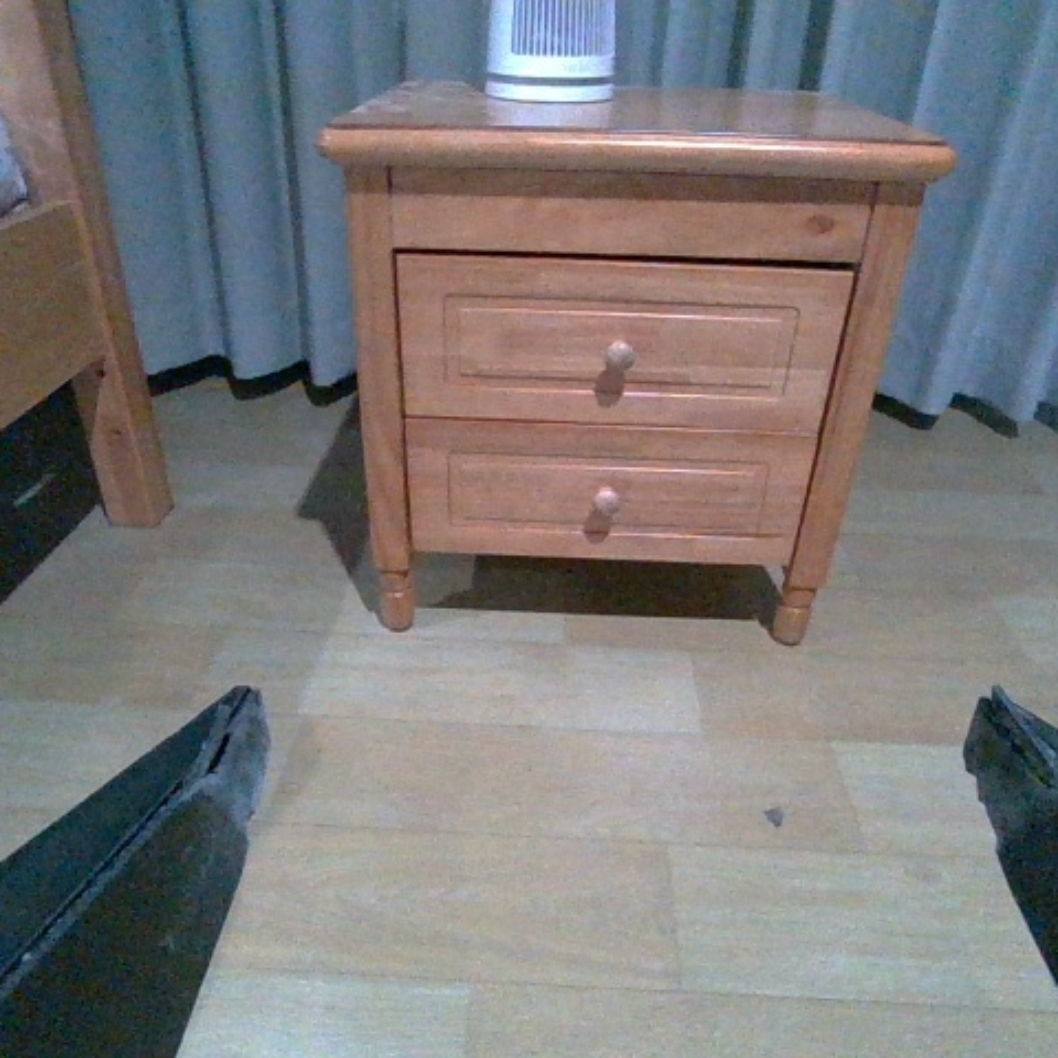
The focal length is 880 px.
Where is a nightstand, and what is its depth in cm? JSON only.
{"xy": [627, 303], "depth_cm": 71.3}
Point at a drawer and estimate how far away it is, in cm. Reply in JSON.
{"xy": [547, 340], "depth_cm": 73.0}
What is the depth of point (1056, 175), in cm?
112.6
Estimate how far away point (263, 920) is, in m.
0.630
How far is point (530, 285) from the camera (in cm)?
70.6
